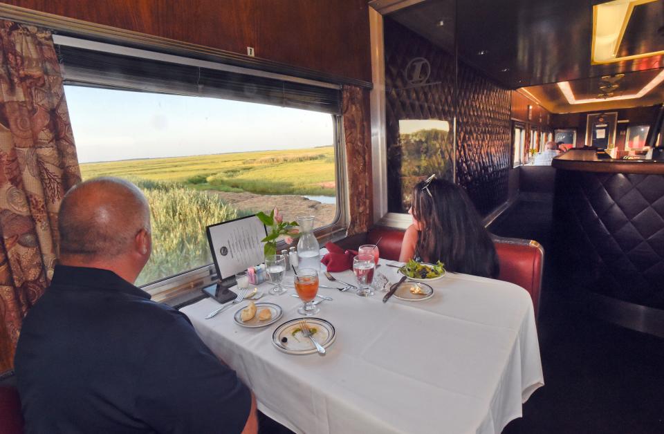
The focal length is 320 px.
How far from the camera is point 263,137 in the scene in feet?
7.61

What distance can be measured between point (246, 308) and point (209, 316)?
17cm

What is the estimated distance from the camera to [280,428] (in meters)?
1.62

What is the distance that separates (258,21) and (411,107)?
1668mm

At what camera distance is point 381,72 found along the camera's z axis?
9.75 ft

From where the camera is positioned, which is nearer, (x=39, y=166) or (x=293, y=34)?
(x=39, y=166)

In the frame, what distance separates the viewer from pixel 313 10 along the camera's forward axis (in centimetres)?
233

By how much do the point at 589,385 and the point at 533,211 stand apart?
19.2ft

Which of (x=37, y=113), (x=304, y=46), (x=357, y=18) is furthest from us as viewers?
(x=357, y=18)

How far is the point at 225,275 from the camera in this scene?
170 centimetres

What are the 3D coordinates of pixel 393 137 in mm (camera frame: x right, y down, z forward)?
(599, -781, 3158)

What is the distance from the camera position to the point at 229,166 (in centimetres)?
215

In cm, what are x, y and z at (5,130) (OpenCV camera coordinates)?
(-117, -31, 116)

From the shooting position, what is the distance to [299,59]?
2.25 meters

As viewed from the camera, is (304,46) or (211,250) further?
(304,46)

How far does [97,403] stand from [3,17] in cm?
135

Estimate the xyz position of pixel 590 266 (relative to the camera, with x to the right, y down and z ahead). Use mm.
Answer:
(2156, 413, 2695)

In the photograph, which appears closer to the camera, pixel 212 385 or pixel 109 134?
pixel 212 385

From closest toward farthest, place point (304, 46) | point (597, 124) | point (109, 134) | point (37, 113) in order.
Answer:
point (37, 113)
point (109, 134)
point (304, 46)
point (597, 124)

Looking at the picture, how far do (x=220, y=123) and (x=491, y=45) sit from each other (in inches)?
149

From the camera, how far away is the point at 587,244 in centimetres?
270

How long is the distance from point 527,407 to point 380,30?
119 inches

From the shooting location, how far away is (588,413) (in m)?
1.66
